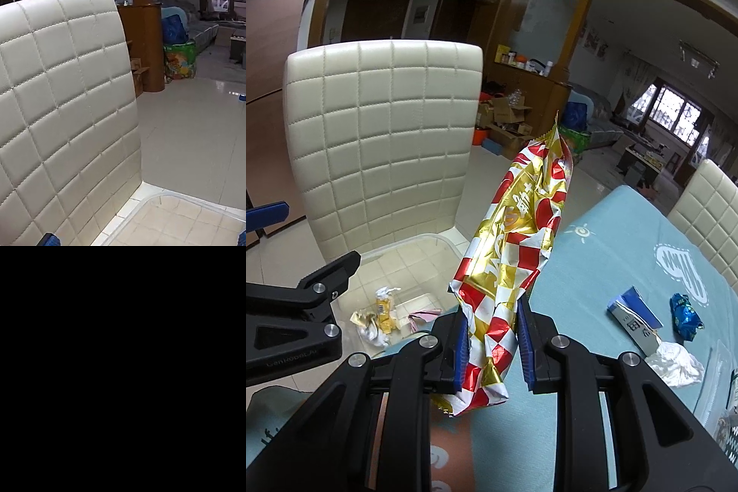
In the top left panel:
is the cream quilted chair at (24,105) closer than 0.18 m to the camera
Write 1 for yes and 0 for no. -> 0
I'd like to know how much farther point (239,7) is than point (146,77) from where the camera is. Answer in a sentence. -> Point (239,7) is farther by 2.49 m.
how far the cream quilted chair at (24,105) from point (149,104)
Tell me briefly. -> roughly 1.85 m
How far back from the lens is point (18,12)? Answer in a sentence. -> The depth is 0.31 m.
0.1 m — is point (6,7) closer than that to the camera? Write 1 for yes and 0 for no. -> 0
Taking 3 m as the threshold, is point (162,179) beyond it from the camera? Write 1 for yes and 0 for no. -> 0
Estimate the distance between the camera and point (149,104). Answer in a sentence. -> The depth is 2.14 m.
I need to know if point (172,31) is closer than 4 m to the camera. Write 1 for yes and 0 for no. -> 1
